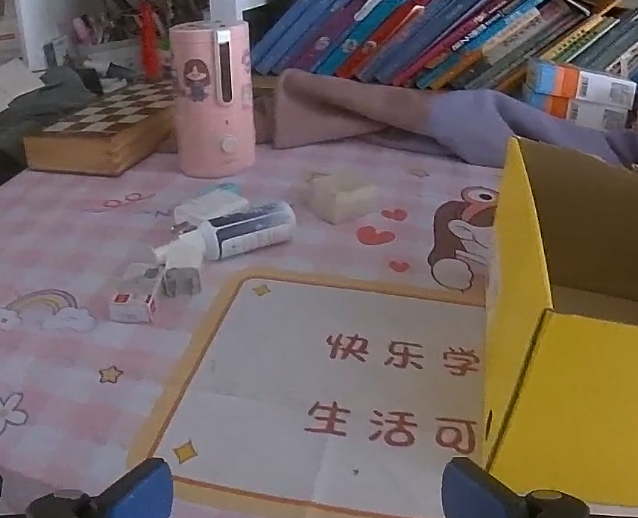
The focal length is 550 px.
Q: From this vantage point, how far off is point 264,455?
[A] 28.8 cm
[B] 49.0 cm
[C] 83.3 cm
A: [A] 28.8 cm
Q: Work out how far point 568,240 is from the camera's viewpoint.
[A] 26.3 cm
[B] 62.7 cm
[C] 40.6 cm
A: [C] 40.6 cm
Q: Compute the depth of point 180,422 in camera coordinates.
[A] 30.7 cm
[B] 14.4 cm
A: [A] 30.7 cm
Q: Compare point 589,21 with point 236,185: which one is closer to the camera?
[A] point 236,185
[B] point 589,21
A: [A] point 236,185
Q: Is point 425,259 further away from the camera than point 323,7?
[A] No
[B] Yes
A: [A] No
Q: Estimate, in the real 3D scene, the distance from point 264,455 to point 323,7.
[A] 67.2 cm
[B] 123.4 cm
[C] 36.5 cm
[D] 226.9 cm
A: [A] 67.2 cm
